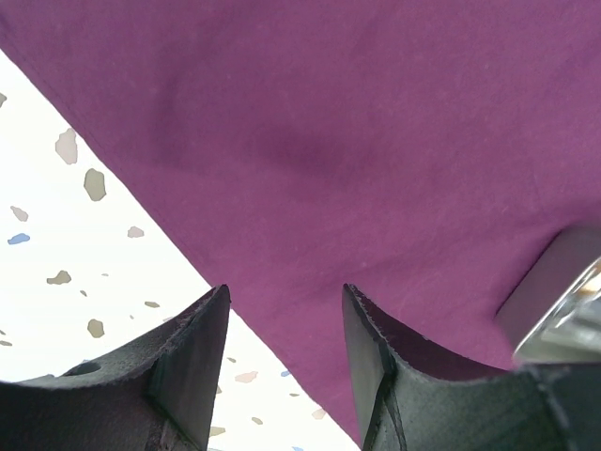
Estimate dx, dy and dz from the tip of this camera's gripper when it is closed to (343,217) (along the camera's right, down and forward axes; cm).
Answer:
(2.8, -3.0, 5.5)

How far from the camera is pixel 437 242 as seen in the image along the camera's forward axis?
209 millimetres

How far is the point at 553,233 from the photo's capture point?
0.202 metres

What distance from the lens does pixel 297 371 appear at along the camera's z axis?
0.903 feet

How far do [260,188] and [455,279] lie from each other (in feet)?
0.427

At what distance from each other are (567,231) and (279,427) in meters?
0.272

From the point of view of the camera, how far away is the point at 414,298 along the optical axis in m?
0.232

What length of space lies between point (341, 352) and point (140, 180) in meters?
0.175

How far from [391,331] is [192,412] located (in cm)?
5.5

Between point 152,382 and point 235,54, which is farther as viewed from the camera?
point 235,54

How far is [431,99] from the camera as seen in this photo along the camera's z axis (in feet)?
0.549

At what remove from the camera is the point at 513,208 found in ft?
0.640

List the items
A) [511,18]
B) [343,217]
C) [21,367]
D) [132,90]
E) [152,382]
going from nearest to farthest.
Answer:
[152,382] < [511,18] < [132,90] < [343,217] < [21,367]

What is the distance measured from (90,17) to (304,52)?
0.093 meters

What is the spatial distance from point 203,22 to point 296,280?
145mm

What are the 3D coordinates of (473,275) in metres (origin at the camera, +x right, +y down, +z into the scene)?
(0.101, 0.029, 0.220)

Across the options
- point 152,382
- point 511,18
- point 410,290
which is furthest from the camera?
point 410,290

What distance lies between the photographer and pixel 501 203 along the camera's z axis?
0.194 metres

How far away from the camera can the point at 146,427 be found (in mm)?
66

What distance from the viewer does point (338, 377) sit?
277mm

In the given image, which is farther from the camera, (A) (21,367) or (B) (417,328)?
(A) (21,367)

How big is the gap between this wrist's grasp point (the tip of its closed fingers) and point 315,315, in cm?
10.1

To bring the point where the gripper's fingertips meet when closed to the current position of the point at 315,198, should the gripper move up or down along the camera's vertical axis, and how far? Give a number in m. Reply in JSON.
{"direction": "up", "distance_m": 0.040}

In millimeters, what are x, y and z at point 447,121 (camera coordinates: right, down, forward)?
(67, -51, 172)

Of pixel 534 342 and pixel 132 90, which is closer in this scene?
pixel 132 90

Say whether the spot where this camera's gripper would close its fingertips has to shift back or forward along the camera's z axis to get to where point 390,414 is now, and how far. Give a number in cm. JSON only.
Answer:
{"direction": "back", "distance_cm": 7.6}

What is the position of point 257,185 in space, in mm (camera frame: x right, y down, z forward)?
(-26, -23, 195)
